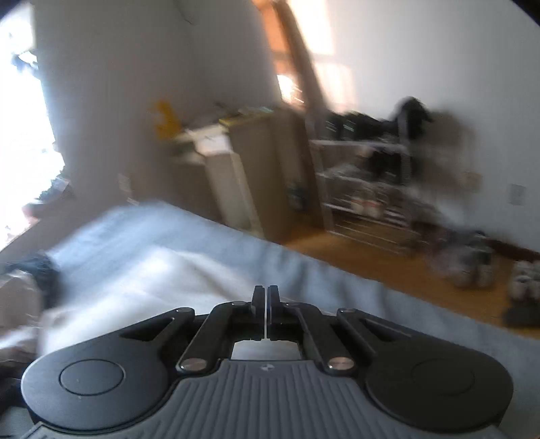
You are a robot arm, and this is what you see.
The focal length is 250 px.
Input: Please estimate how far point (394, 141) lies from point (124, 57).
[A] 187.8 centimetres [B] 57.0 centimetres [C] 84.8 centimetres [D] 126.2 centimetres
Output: [A]
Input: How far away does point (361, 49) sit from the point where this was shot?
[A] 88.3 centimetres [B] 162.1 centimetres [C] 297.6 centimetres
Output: [A]
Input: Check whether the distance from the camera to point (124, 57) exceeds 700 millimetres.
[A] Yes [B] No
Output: [A]
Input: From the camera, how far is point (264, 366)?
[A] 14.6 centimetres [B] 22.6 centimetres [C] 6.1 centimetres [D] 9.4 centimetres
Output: [C]
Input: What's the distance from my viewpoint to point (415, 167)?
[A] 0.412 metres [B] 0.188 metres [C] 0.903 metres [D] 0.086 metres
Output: [C]
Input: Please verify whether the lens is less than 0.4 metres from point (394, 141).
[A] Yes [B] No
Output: [B]
